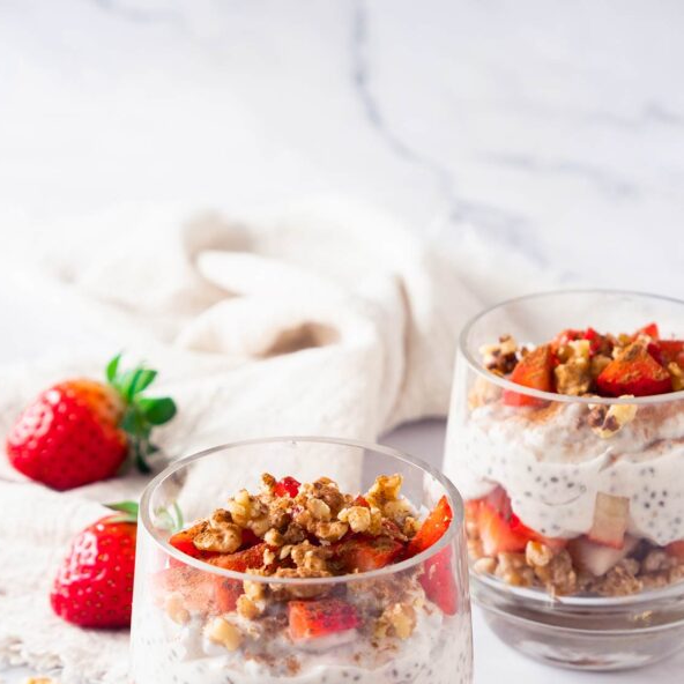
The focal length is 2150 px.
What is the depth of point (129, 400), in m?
0.722
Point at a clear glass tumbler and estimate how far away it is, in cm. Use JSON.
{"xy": [298, 669], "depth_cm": 47.0}
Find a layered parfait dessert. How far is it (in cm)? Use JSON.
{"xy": [304, 644], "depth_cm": 47.0}
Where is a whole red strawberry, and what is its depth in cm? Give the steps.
Position in the image: (88, 429)
Edge pixels: (9, 461), (171, 399)
Apparent size = sqrt((171 - 9)**2 + (461 - 399)**2) = 173 px
Actual size ~ 5.7 cm
Depth = focal length * actual size / apparent size = 2150 * 5.7 / 173 = 70.8 cm
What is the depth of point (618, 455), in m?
0.550
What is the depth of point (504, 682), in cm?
59.3
